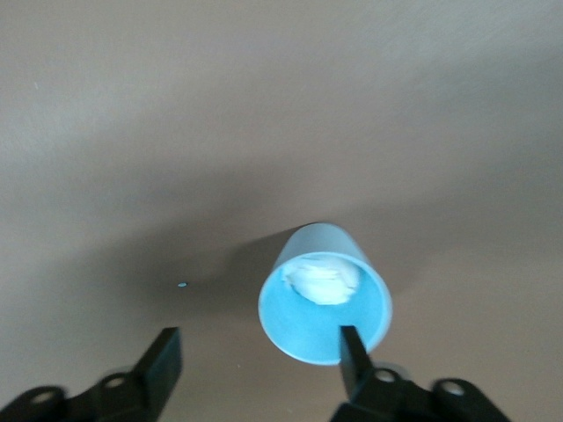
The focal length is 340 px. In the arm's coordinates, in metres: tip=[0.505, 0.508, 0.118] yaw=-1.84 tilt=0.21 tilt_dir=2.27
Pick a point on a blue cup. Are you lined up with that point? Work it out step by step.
Blue cup: at (303, 327)
Where the gripper would land: (277, 277)
Offset right in the picture ~ 0.018 m
Offset up in the picture ~ -0.035 m
Picture right, in the arm's axes = (cos(yaw), sin(yaw)) = (cos(-1.84), sin(-1.84)) = (-0.266, -0.964)
Picture up, in the arm's axes = (-sin(yaw), cos(yaw)) = (0.964, -0.266)
Move = offset right * picture right + offset up * picture up = 0.018 * (-0.266, -0.964) + (-0.035) * (0.964, -0.266) = (-0.039, -0.008) m
Target = tip + move = (0.505, 0.508) + (-0.039, -0.008) = (0.466, 0.500) m
Length of the move = sqrt((-0.039)**2 + (-0.008)**2) = 0.040 m
Lined up (within 0.02 m)? 0.040 >= 0.02, so no
